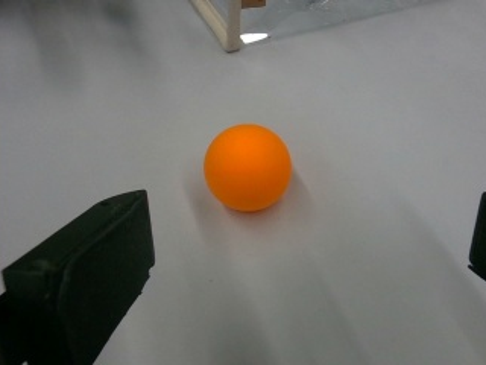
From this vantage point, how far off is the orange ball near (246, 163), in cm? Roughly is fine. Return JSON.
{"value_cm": 14}
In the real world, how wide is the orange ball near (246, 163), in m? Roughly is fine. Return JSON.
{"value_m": 0.04}
